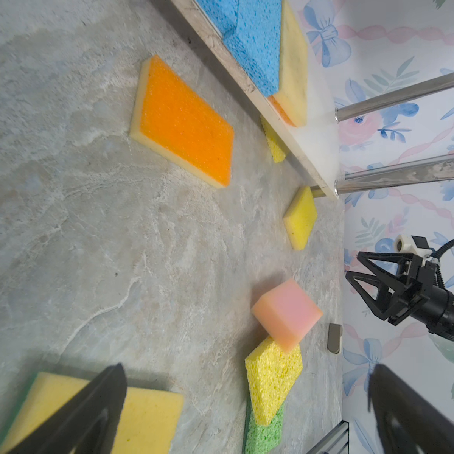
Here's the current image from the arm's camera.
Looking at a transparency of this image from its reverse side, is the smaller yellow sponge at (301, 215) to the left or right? left
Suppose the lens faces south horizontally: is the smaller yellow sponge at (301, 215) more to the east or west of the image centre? west
